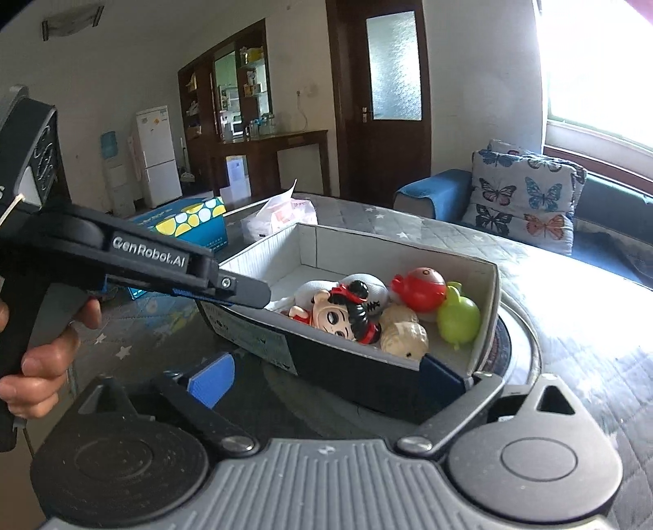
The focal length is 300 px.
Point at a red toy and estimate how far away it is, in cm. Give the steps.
Position in the image: (423, 289)
Edges: (408, 273), (438, 307)
Size in the image = √((438 - 408)² + (307 - 273)²) = 45 px
Real size ≈ 4.7 cm
Distance from the camera = focal length · real size / size in the image = 300 · 4.7 / 45 = 31.3 cm
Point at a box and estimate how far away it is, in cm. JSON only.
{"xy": [382, 381], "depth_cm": 20.9}
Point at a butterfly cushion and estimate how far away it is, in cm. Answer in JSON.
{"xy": [522, 197], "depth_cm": 125.7}
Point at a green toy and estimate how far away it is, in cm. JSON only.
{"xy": [459, 315], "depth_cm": 27.5}
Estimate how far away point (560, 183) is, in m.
1.12
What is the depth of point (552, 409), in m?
0.07
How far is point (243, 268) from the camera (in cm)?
36.0
